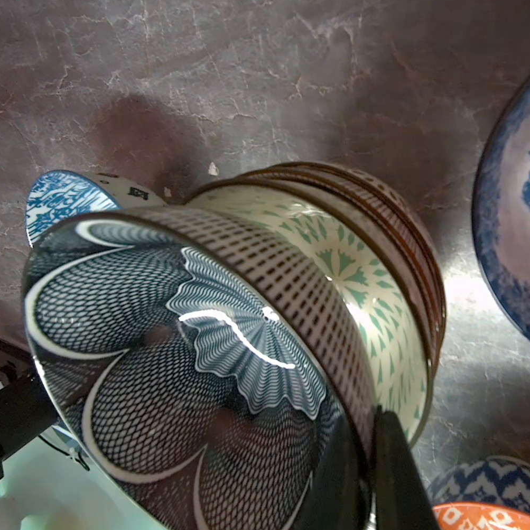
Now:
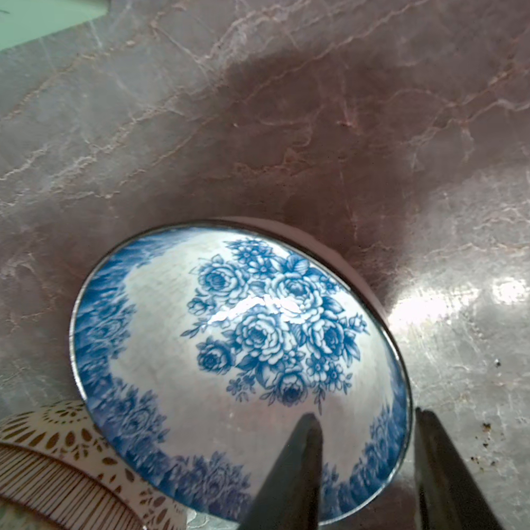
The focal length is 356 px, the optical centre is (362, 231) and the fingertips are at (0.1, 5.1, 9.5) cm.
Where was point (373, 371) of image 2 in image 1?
out of view
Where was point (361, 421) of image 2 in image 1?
out of view
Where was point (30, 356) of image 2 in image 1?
[293, 130]
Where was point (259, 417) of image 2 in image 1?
out of view
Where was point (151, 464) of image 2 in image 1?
[490, 259]
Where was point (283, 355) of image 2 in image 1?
out of view
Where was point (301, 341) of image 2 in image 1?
out of view
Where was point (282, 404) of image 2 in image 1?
out of view
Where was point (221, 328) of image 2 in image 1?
out of view
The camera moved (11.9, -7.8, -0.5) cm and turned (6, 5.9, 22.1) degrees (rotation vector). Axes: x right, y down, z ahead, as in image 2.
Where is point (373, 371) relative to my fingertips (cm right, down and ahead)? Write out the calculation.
In image 1: out of view, so can't triangulate
Depth by eye ≈ 14.5 cm
Right of the camera ≈ 0.4 cm
Down from the camera ≈ 5.3 cm
Offset = (right, down, depth) - fingertips = (0.4, 5.3, 14.5) - (0.1, 5.1, 9.5) = (0.3, 0.2, 5.0) cm
If I closed now, would that point be between the fingertips? no
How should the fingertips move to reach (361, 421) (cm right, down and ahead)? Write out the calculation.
In image 1: out of view, so can't triangulate
Depth by eye ≈ 14.5 cm
Right of the camera ≈ 0.0 cm
Down from the camera ≈ 7.2 cm
Offset = (right, down, depth) - fingertips = (0.0, 7.2, 14.5) - (0.1, 5.1, 9.5) = (-0.1, 2.1, 5.0) cm
If I closed now, would that point be between the fingertips? no
